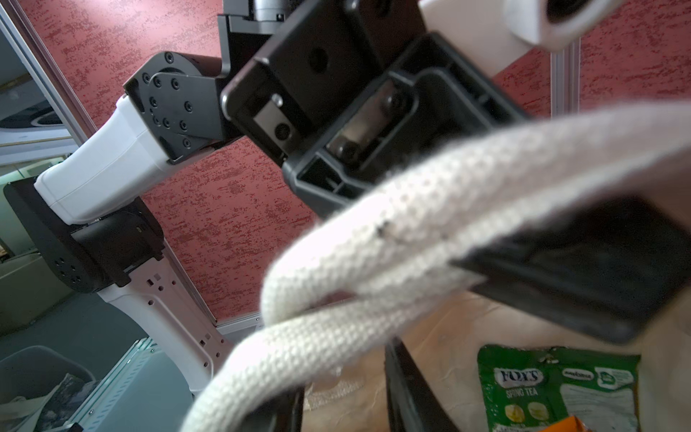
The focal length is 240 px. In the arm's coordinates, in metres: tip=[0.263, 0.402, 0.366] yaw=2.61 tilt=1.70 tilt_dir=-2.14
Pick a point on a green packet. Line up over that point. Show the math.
Green packet: pixel (543, 386)
Where the gripper would land: (338, 348)
Gap right in the picture ≈ 0.131 m
Gap up in the picture ≈ 0.073 m (measured parallel to the ground, though from here the point appears below the landing spot)
Picture right, in the arm's axes = (cos(yaw), sin(yaw)) = (cos(2.61), sin(2.61)) = (-0.862, 0.507)
Picture up, in the arm's axes = (-sin(yaw), cos(yaw)) = (-0.507, -0.862)
Move = gap right * picture right + gap up * picture up = 0.131 * (-0.862, 0.507) + 0.073 * (-0.507, -0.862) = (-0.150, 0.003) m
Target = tip + move = (0.263, 0.402) + (-0.150, 0.003) = (0.113, 0.405) m
Distance to move = sqrt((-0.150)^2 + 0.003^2) = 0.150 m
Lined up to begin with (within 0.02 m)? 0.150 >= 0.02, so no
